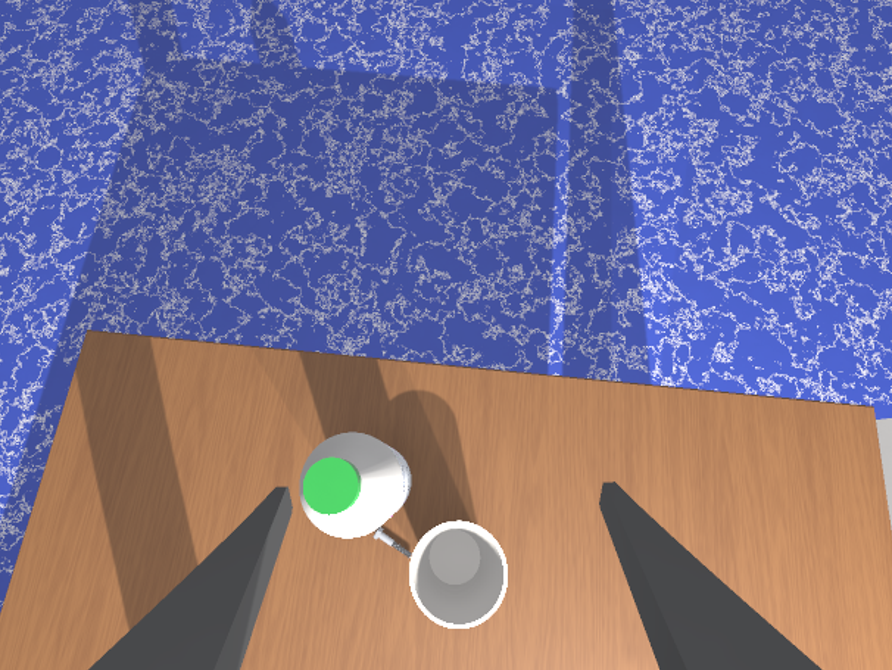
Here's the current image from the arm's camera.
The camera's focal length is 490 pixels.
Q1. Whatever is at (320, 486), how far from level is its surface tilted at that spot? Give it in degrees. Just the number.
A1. 0

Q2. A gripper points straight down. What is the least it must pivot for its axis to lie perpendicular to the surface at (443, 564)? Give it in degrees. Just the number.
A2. 0

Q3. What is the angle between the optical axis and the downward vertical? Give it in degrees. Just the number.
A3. 16

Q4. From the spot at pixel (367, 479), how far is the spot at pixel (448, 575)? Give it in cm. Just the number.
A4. 20

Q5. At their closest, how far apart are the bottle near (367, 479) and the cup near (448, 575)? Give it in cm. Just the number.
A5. 3

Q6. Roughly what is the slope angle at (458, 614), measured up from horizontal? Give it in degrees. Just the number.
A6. 82

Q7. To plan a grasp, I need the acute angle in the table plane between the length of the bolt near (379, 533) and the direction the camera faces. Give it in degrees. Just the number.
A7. 61

